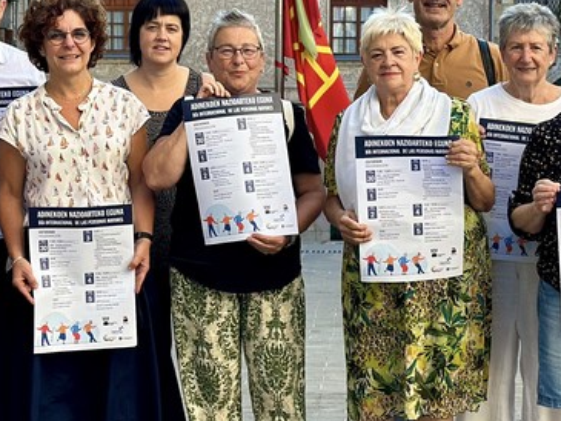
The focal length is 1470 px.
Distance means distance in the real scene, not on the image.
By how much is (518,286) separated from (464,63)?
1.07m

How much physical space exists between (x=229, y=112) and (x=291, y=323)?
0.84 metres

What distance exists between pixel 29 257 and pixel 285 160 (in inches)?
38.3

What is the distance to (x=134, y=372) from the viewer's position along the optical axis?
5460 millimetres

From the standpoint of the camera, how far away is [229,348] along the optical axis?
5.52 meters

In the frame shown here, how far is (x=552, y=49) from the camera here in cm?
567

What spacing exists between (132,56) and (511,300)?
1.80 m

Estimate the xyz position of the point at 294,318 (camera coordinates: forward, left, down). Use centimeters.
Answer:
(558, -5, 41)

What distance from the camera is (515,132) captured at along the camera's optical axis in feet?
18.4

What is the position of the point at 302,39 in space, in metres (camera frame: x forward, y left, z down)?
(9.82, -0.14, -1.14)

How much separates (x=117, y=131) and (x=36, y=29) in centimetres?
47

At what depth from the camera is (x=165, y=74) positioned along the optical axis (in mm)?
5843

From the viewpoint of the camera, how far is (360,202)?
208 inches

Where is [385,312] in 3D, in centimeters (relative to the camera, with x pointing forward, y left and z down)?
(542, -38, 38)

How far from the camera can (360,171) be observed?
5.26 m

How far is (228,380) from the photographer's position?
553 cm

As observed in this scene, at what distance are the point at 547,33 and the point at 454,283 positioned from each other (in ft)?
3.48

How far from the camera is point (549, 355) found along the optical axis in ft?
17.2
